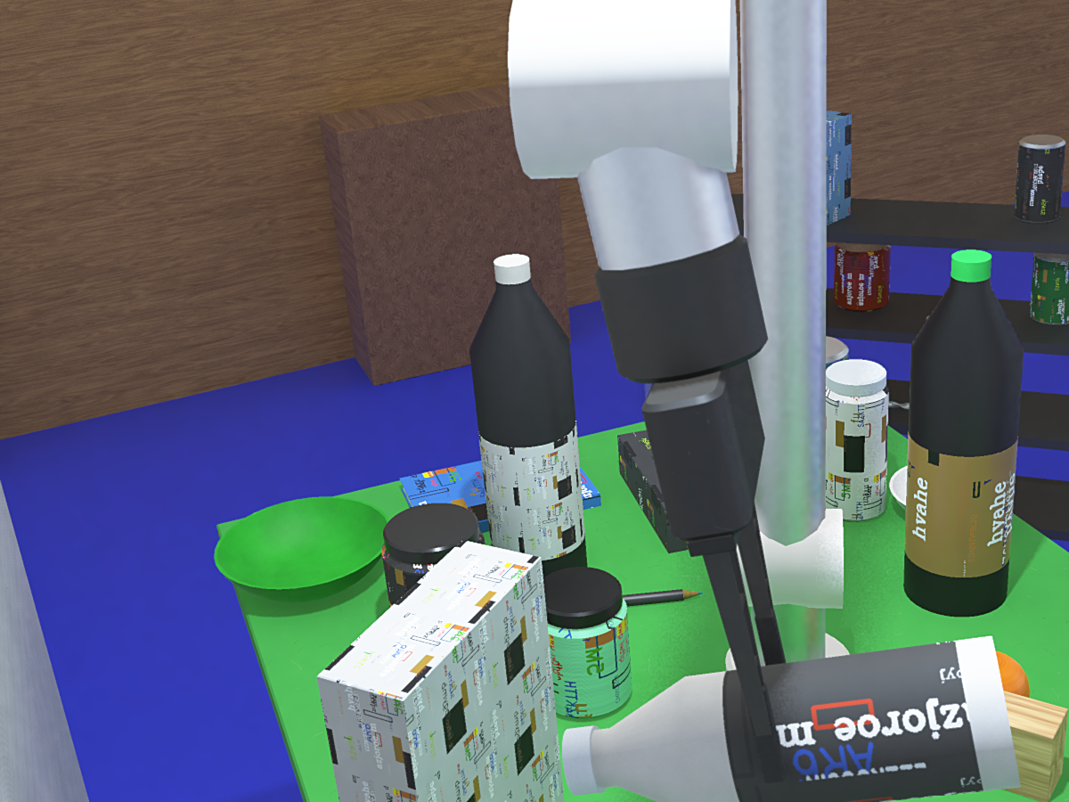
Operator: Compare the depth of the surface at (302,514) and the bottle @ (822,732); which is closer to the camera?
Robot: The bottle @ (822,732).
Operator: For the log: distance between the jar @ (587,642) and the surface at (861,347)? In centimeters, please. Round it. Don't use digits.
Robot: Two hundred eighty-three centimetres.
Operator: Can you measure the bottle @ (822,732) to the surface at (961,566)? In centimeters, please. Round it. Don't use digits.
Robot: Sixty-five centimetres.
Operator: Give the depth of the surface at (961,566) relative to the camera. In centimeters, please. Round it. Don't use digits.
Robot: One hundred twenty centimetres.
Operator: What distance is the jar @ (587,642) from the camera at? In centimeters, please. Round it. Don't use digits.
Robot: One hundred ten centimetres.
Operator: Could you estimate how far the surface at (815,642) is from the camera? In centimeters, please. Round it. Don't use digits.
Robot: One hundred ten centimetres.
